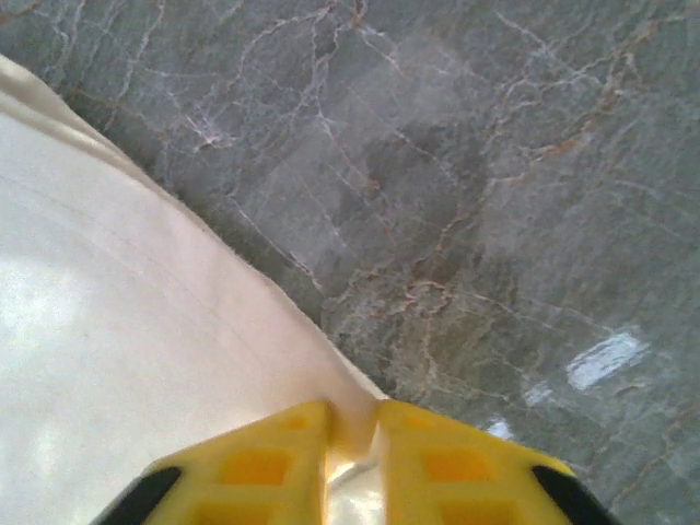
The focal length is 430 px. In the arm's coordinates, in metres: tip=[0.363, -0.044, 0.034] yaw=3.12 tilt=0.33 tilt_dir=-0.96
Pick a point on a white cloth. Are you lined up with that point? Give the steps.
White cloth: at (147, 343)
Spot straight below the gripper: (366, 390)
Gap right in the picture ~ -0.061 m
Gap up in the picture ~ 0.007 m
Picture right, in the arm's axes = (cos(yaw), sin(yaw)) = (cos(3.12), sin(3.12)) = (-1.000, 0.022)
Picture up, in the arm's axes = (-sin(yaw), cos(yaw)) = (-0.022, -1.000)
Move = gap right * picture right + gap up * picture up = -0.061 * (-1.000, 0.022) + 0.007 * (-0.022, -1.000) = (0.061, -0.008) m
Target = tip + move = (0.363, -0.044) + (0.061, -0.008) = (0.424, -0.052) m
Distance to move = sqrt(0.061**2 + (-0.008)**2) = 0.062 m
Lined up (within 0.02 m)? 0.062 >= 0.02, so no
